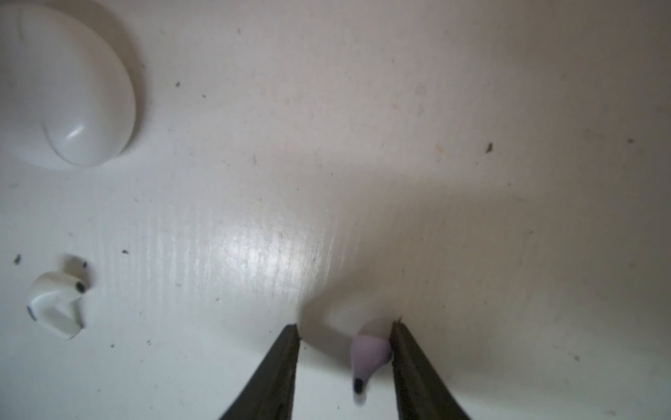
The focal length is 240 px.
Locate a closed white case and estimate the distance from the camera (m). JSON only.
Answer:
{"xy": [65, 91], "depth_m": 0.072}

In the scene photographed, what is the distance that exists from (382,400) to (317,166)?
100 millimetres

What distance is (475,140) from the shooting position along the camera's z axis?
8.1cm

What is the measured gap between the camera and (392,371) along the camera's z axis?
68 millimetres

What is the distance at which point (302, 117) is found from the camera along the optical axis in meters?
0.084

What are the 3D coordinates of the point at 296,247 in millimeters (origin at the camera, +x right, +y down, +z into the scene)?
(-19, 16, 95)

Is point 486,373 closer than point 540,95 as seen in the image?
No

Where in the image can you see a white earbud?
(54, 302)

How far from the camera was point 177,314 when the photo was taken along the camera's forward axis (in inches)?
4.11

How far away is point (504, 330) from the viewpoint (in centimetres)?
9.3

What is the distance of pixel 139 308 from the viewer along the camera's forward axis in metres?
0.105

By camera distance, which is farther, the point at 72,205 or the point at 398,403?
the point at 72,205

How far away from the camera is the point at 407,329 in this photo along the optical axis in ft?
0.308

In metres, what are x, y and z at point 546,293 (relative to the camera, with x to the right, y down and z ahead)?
(0.076, 0.032, 0.088)

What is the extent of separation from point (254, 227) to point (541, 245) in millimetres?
108

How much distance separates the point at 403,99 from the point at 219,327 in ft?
0.380

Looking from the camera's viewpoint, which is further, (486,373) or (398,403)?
(486,373)

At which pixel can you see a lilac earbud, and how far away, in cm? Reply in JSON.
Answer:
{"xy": [370, 351], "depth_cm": 9.6}

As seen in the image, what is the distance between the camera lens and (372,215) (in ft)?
0.293

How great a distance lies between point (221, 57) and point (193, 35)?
0.012 metres
